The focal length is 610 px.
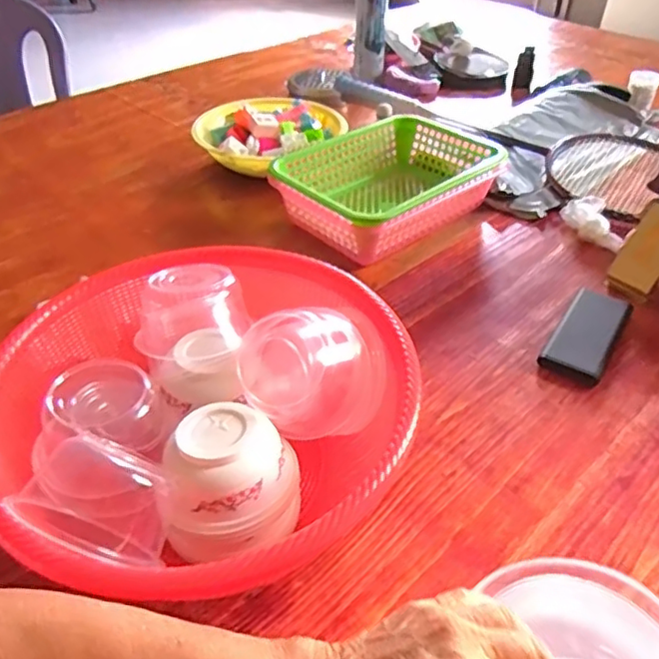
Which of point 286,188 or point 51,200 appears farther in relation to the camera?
point 51,200

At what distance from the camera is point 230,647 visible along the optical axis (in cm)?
30.7

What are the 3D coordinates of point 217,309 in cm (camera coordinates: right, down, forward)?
(-10.8, -2.0, 58.3)

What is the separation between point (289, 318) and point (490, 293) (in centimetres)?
32.1

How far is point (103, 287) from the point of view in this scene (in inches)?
23.37

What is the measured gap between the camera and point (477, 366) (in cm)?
66.6

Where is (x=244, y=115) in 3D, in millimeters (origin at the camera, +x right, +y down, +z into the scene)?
(-147, -367, 1028)

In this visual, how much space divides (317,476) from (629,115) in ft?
3.13

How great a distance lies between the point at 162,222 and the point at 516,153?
0.58 m

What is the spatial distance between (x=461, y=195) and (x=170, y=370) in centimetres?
49.5

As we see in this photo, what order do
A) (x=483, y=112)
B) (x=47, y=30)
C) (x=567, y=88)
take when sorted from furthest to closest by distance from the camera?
(x=47, y=30) > (x=483, y=112) > (x=567, y=88)

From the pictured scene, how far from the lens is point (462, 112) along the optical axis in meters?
1.31

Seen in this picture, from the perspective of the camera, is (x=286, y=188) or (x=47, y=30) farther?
(x=47, y=30)

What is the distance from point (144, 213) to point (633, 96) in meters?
0.96

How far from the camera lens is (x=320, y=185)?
0.91m

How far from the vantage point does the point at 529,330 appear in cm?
70.8

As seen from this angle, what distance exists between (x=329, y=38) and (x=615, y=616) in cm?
158.4

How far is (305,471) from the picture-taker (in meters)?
0.57

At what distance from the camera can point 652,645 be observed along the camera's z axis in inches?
13.28

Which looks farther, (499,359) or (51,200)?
(51,200)

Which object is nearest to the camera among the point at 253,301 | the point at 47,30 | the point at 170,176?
the point at 253,301

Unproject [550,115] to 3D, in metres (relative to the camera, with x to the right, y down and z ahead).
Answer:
(0.415, -0.402, 1.131)

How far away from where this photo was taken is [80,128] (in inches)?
45.97
